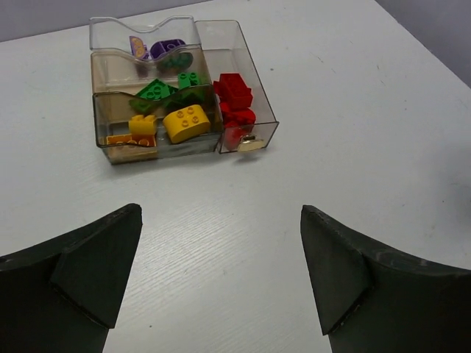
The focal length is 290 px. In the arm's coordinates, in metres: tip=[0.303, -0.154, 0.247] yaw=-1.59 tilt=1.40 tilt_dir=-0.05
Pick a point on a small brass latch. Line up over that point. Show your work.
Small brass latch: at (249, 143)
Where the gripper would land: (194, 286)
Offset right in the picture ~ 0.062 m
Offset up in the picture ~ 0.186 m
Picture right, in the arm's axes = (cos(yaw), sin(yaw)) = (cos(-1.59), sin(-1.59)) = (-0.019, -1.000)
Picture up, in the arm's axes = (-sin(yaw), cos(yaw)) = (1.000, -0.019)
Move = offset right * picture right + offset up * picture up = 0.062 * (-0.019, -1.000) + 0.186 * (1.000, -0.019) = (0.185, -0.066) m
New position = tip + move = (0.303, -0.154) + (0.185, -0.066) = (0.488, -0.220) m
Distance to move = sqrt(0.185**2 + (-0.066)**2) = 0.196 m
Lined up before moving (within 0.02 m)? 0.196 >= 0.02, so no
